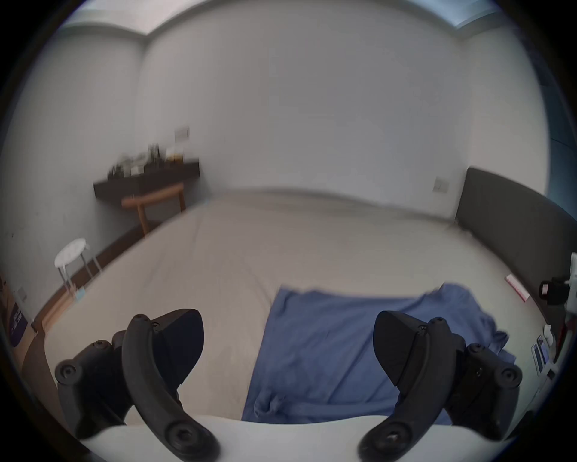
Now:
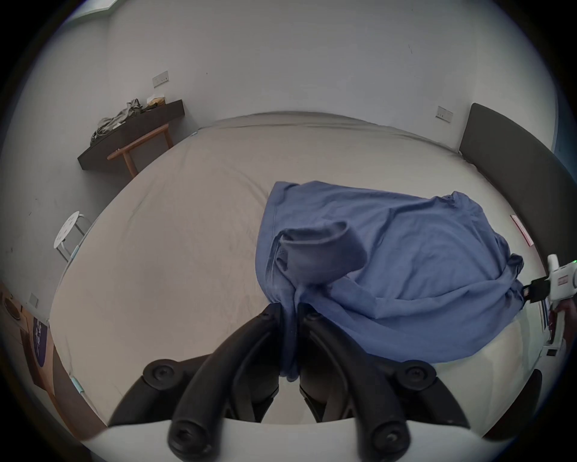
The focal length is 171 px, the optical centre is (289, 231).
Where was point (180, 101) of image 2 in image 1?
[197, 162]
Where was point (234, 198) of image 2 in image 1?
[242, 299]
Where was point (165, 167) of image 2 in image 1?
[177, 238]
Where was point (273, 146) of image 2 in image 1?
[279, 238]
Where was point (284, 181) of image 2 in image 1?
[286, 286]
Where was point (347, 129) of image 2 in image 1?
[348, 215]
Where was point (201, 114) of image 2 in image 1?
[215, 180]
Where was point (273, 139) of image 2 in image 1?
[279, 227]
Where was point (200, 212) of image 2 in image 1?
[211, 307]
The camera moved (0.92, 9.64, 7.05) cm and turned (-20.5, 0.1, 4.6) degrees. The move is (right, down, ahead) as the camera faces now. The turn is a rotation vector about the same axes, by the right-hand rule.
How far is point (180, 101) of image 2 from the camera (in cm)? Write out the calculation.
In image 1: (197, 162)
Lens distortion: too large to triangulate
Depth: about 88.7 cm
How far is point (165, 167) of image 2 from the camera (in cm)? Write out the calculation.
In image 1: (177, 238)
Lens distortion: too large to triangulate
Depth: about 50.8 cm
